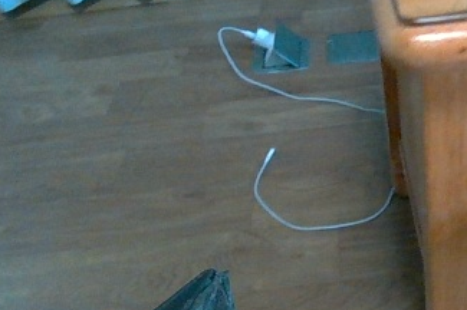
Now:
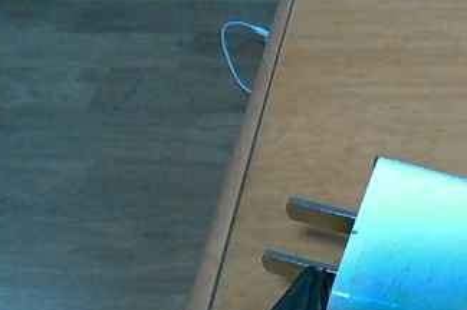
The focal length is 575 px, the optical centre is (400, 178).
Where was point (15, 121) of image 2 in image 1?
[45, 131]
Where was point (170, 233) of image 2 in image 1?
[205, 191]
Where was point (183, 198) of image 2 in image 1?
[210, 166]
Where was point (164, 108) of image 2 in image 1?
[176, 104]
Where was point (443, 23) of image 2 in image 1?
out of view
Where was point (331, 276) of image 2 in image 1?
on the gripper
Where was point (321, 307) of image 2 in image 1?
on the gripper
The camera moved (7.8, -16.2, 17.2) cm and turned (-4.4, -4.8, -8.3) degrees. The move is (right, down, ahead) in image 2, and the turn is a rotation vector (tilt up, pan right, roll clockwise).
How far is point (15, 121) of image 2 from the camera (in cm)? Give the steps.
In image 1: (45, 131)
Lens distortion: too large to triangulate
Estimated depth: about 90.3 cm
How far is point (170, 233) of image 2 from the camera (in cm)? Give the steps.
In image 1: (205, 191)
Lens distortion: small
Without the rotation = (205, 191) rotated by (4.4, 4.8, 8.3) degrees = (260, 123)
Shift in y = 123 - 233 = -110 px
Pixels from centre = 123 - 178 = -55 px
Depth = (focal length * move down - pixels from centre * move ahead) / shift = (575 * (-16.2) - (-55) * 17.2) / (-110) = (-9315 - (-946)) / (-110) = -8369 / (-110) = 76.1 cm
